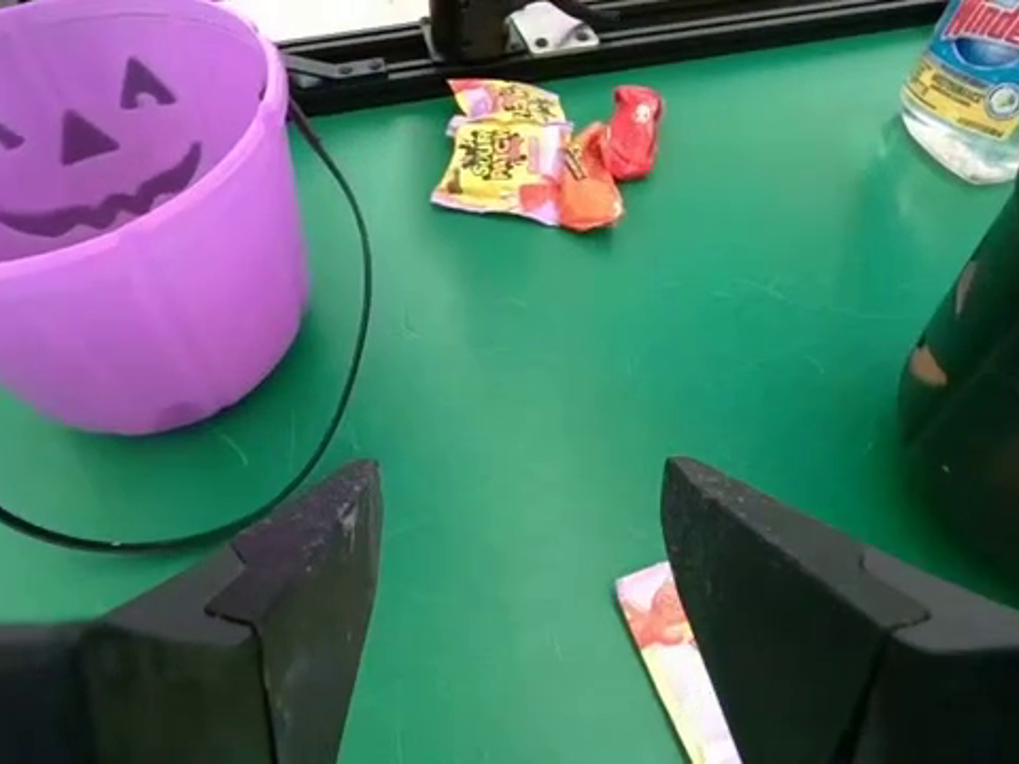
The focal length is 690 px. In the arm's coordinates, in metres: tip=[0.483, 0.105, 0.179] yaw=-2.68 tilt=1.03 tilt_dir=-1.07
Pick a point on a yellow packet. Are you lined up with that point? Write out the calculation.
Yellow packet: pixel (680, 658)
Where the gripper would land if lowered straight down: (519, 730)
Offset right in the image ≈ 0.062 m
Offset up in the image ≈ 0.024 m
Image right, in the arm's axes = (cos(yaw), sin(yaw)) = (cos(-2.68), sin(-2.68)) = (-0.895, -0.445)
Image up, in the arm's axes = (-sin(yaw), cos(yaw)) = (0.445, -0.895)
Move = offset right · image right + offset up · image up = 0.062 · (-0.895, -0.445) + 0.024 · (0.445, -0.895) = (-0.045, -0.049) m
Goal = tip + move = (0.483, 0.105) + (-0.045, -0.049) = (0.438, 0.056) m
Length of the move = √((-0.045)² + (-0.049)²) = 0.067 m
Lined up (within 0.02 m)? 0.067 ≥ 0.02, so no
